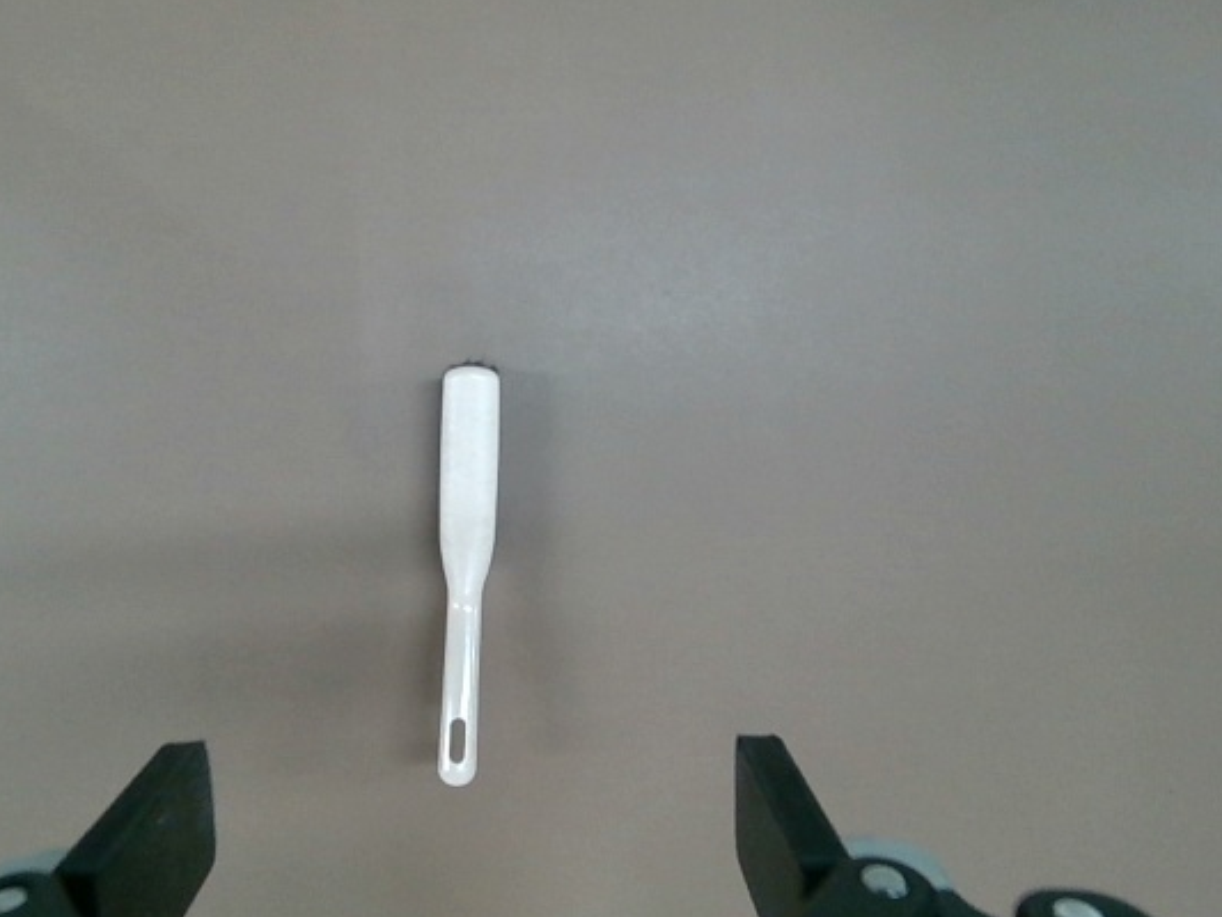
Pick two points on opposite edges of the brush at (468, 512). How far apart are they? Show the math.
Real size ≈ 28.6 cm
Edge pixels: (468, 365), (468, 782)
Size in the image = 782 - 365 = 417 px
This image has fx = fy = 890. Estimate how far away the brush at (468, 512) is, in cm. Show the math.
Depth = focal length × real size / size in the image = 890 × 28.6 / 417 = 61.0 cm
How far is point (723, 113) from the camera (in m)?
0.638
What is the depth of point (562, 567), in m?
0.657
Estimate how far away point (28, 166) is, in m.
0.631
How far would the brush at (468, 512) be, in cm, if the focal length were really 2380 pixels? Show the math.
Depth = focal length × real size / size in the image = 2380 × 28.6 / 417 = 163.2 cm
